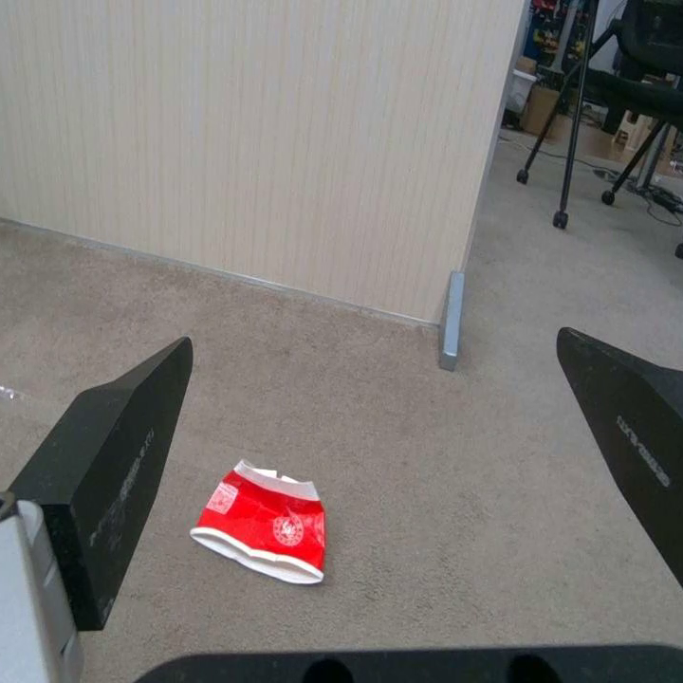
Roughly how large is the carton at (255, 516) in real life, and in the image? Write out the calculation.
Actual size ≈ 15.6 cm
Edges: (208, 499), (326, 542)
Apparent size = √((326 - 208)² + (542 - 499)²) = 126 px
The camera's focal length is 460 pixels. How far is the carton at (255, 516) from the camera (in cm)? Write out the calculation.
Distance from the camera = focal length × actual size / apparent size = 460 × 15.6 / 126 = 57.0 cm
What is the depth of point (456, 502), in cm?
69.3
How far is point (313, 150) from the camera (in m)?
0.924
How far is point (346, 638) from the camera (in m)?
0.515
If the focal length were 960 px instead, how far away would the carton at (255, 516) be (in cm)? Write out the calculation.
Distance from the camera = focal length × actual size / apparent size = 960 × 15.6 / 126 = 118.9 cm
